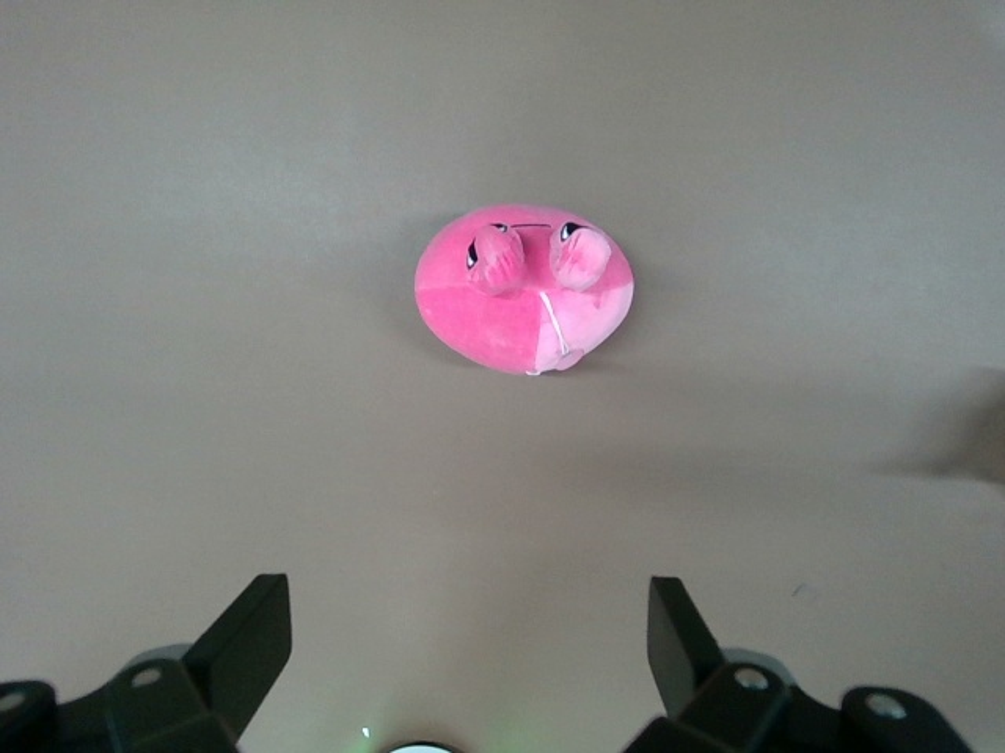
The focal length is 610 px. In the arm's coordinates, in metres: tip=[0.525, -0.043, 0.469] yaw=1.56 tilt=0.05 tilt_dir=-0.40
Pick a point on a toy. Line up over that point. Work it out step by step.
Toy: at (525, 286)
Going straight down, the gripper lands at: (505, 384)
Error right in the picture ≈ 0.021 m
Error up in the picture ≈ 0.095 m
Picture right, in the arm's axes = (cos(yaw), sin(yaw)) = (cos(1.56), sin(1.56)) = (0.011, 1.000)
Picture up, in the arm's axes = (-sin(yaw), cos(yaw)) = (-1.000, 0.011)
Move = error right × picture right + error up × picture up = 0.021 × (0.011, 1.000) + 0.095 × (-1.000, 0.011) = (-0.095, 0.022) m
New position = tip + move = (0.525, -0.043) + (-0.095, 0.022) = (0.430, -0.021) m
Length of the move = √((-0.095)² + 0.022²) = 0.098 m
Lined up before the move (within 0.02 m)? 0.098 ≥ 0.02, so no
